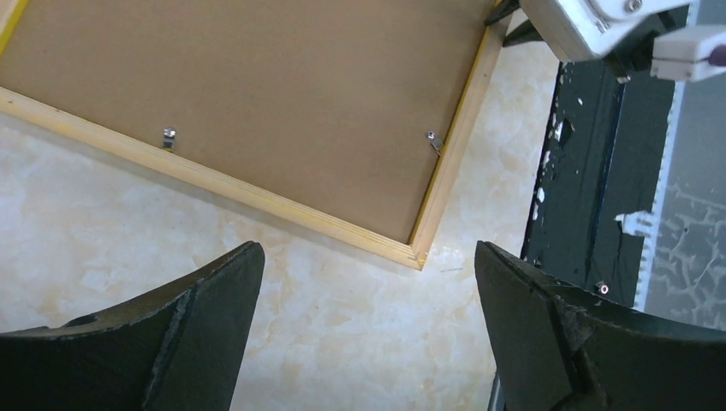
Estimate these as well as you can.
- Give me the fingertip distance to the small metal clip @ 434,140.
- 17.8 centimeters
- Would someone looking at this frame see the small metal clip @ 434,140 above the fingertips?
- yes
